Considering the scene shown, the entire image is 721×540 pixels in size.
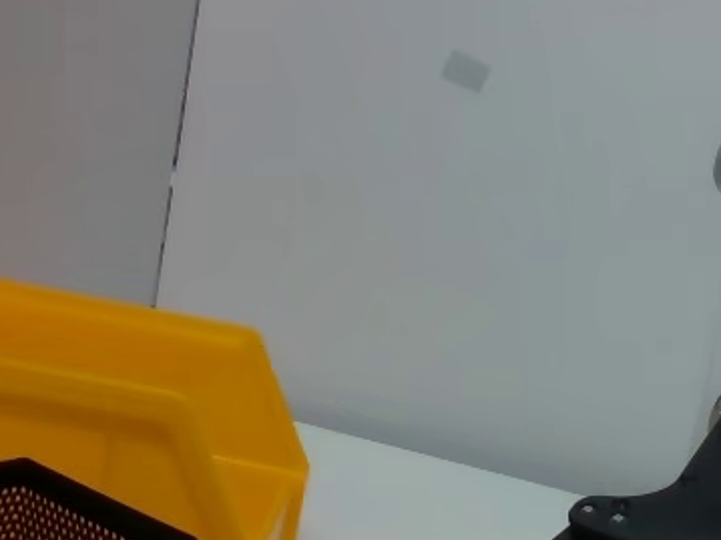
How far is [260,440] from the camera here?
54.3 centimetres

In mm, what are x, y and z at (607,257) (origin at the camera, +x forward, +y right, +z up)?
(811, 164, 8)

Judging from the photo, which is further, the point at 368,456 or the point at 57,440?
the point at 368,456

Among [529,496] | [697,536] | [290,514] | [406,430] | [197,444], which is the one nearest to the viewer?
[697,536]

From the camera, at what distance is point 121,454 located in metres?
0.421

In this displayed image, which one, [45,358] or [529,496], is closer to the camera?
[45,358]

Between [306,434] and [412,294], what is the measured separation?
122 mm

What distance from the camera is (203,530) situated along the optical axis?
0.423 metres

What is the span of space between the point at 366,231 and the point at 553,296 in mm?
136

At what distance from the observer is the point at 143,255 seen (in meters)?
0.861

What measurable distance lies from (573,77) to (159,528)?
555mm

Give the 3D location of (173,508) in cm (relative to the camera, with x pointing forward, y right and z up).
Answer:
(42.4, -6.5, -8.3)

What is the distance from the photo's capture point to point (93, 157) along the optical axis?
771 mm

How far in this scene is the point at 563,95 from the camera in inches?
31.82

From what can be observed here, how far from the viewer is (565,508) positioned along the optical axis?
750 mm

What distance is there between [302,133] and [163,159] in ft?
0.324

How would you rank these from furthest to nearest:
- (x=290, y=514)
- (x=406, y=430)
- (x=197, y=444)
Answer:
(x=406, y=430), (x=290, y=514), (x=197, y=444)

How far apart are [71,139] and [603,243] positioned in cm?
34.6

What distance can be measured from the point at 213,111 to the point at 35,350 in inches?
14.06

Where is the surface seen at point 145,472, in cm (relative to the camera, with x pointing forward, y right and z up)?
(42.1, -7.4, -7.0)

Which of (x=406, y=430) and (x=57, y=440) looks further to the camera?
(x=406, y=430)

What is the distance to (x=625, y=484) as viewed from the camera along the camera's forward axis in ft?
2.685

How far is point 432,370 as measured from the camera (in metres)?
0.843
